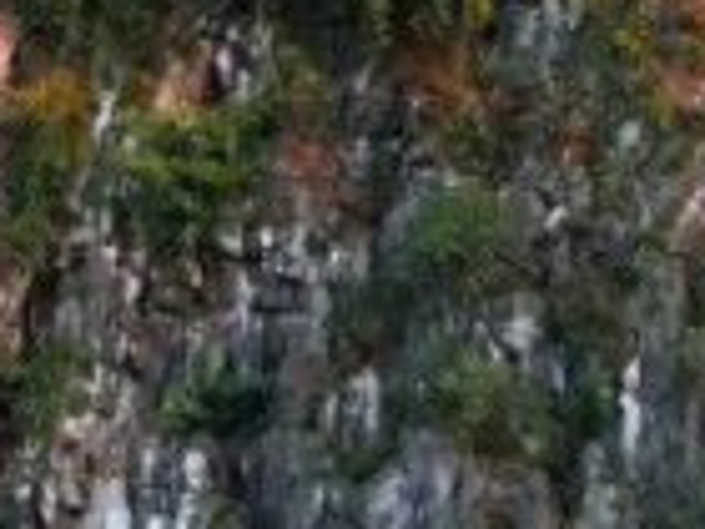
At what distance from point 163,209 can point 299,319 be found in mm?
2713

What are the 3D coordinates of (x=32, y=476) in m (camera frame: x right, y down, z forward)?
(-4.94, 3.27, 44.62)

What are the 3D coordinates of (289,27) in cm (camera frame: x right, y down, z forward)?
(-100, -373, 4589)

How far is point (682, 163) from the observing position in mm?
42362

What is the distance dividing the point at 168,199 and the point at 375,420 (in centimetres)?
500

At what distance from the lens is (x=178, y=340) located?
44730 millimetres

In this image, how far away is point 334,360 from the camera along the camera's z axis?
142 feet

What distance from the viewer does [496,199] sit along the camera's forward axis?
42.4 meters

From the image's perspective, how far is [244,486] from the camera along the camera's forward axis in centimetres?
4330

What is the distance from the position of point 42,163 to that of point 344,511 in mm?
8053

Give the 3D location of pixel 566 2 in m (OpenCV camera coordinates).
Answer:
(3.17, -3.90, 43.73)

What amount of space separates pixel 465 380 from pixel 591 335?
2.24 meters

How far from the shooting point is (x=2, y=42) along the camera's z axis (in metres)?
46.4

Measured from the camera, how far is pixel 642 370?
40.5 metres

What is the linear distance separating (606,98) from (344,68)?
15.2ft

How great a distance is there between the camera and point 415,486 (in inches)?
1602

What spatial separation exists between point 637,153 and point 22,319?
1022 cm

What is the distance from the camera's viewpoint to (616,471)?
4014 centimetres
